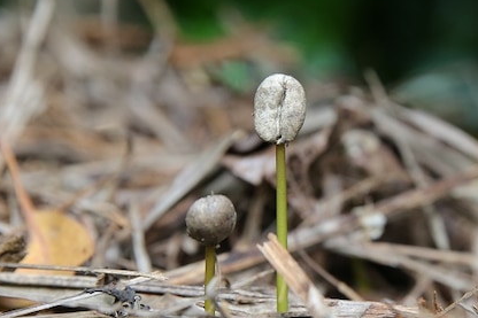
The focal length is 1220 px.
Is the small brown seed at column 279, row 108's width under 18 mm?
yep

Is the dead leaf at column 58, row 241's width under 30 mm?
yep

How far does the small brown seed at column 279, row 108 lie from the point of view of this shot?
185 mm

